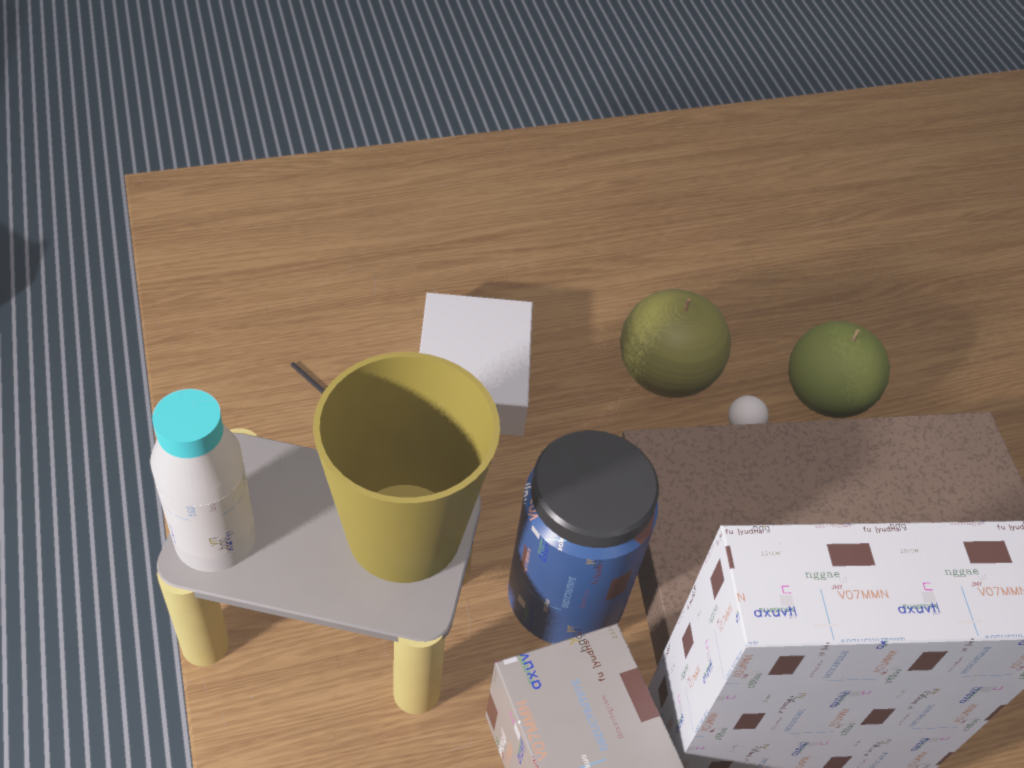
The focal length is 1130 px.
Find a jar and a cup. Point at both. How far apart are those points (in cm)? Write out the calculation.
Jar: pixel (581, 534), depth: about 57.7 cm
Cup: pixel (405, 452), depth: about 60.9 cm
Difference across the image: about 10.1 cm
Depth difference = 60.9 - 57.7 = 3.2 cm
Total distance = sqrt(difference across the image^2 + depth difference^2) = sqrt(10.1^2 + 3.2^2) = 10.6 cm
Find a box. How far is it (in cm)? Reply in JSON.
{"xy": [485, 347], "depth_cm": 76.9}
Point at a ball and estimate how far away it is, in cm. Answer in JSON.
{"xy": [747, 411], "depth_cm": 76.7}
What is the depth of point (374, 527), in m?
0.537
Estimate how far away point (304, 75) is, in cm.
216.8
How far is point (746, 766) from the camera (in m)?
0.594
